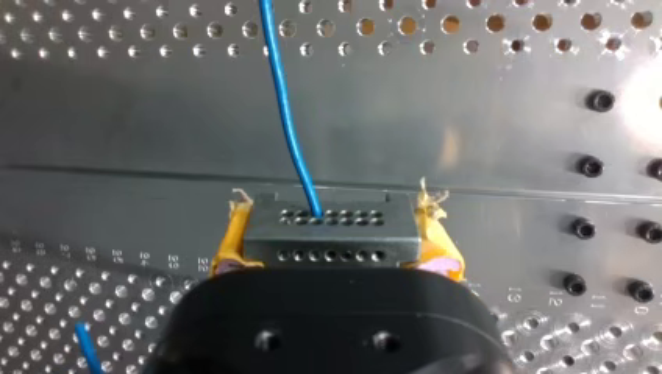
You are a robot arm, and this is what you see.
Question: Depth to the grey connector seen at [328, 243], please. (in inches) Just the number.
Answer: 4.6

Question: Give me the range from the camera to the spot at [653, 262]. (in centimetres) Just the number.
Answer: 22.4

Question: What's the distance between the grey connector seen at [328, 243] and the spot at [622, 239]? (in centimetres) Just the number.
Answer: 17.7

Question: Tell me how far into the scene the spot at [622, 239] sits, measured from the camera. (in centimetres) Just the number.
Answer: 22.5

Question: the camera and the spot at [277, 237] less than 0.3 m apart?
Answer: yes

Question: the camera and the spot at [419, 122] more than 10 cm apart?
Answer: yes

